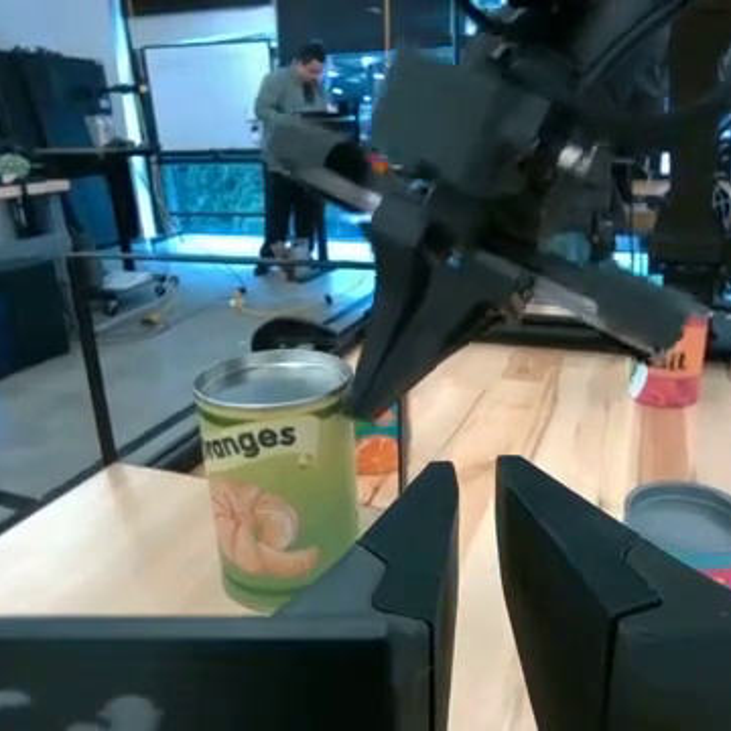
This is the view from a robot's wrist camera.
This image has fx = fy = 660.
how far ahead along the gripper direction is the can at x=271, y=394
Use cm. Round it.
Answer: roughly 15 centimetres
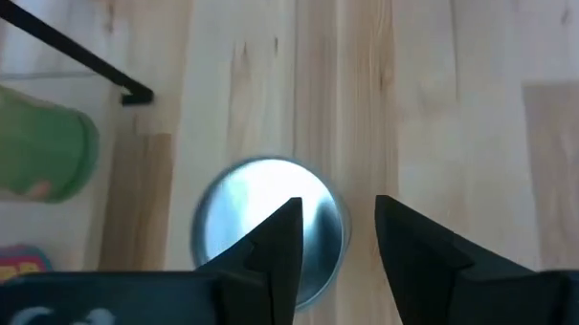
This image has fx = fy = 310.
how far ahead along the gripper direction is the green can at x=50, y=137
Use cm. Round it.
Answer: roughly 7 centimetres
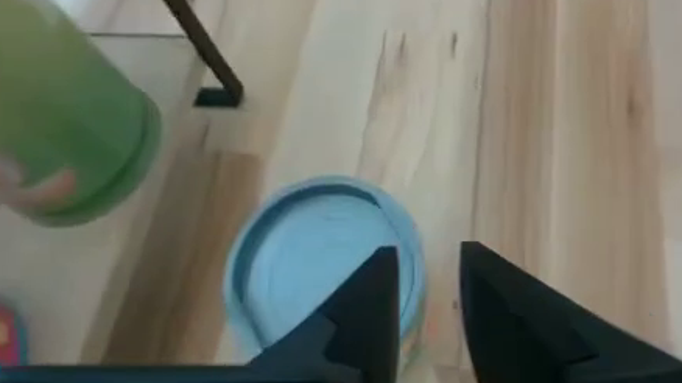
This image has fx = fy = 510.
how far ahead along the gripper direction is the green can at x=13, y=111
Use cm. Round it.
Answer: roughly 4 centimetres
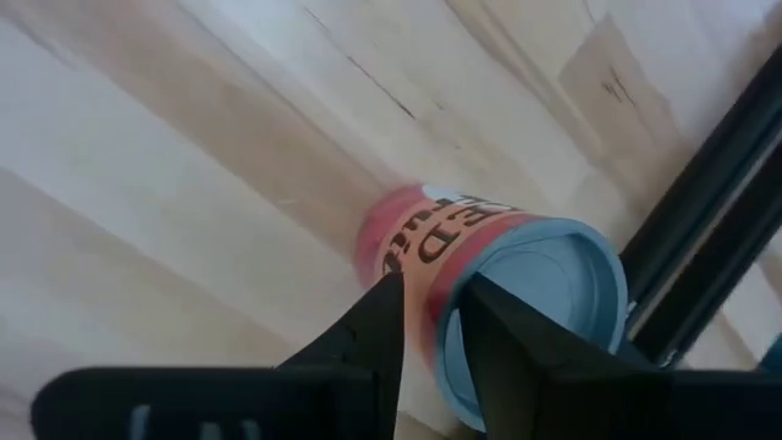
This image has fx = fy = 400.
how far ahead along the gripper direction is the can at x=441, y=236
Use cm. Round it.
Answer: roughly 1 centimetre
